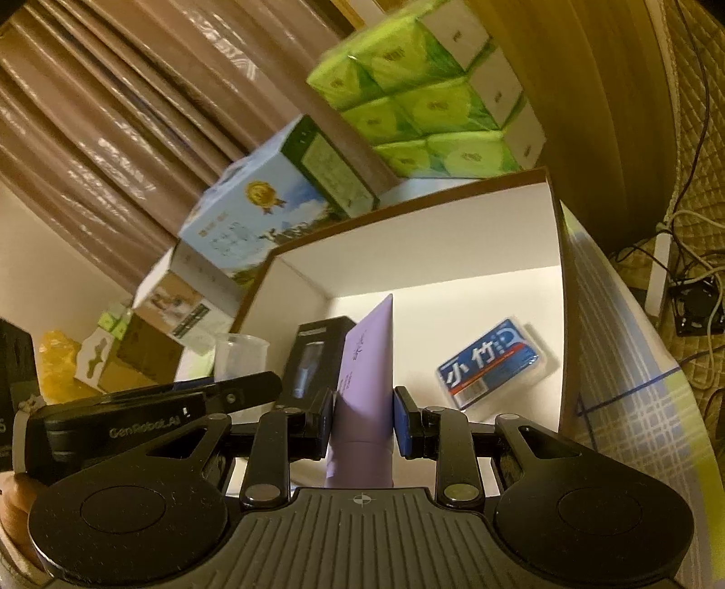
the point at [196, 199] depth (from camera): 1328 millimeters
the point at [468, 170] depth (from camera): 429 millimeters
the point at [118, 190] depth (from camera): 1226 millimeters
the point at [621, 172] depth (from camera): 517 millimeters
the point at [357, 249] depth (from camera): 370 millimeters
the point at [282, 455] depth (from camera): 71 millimeters
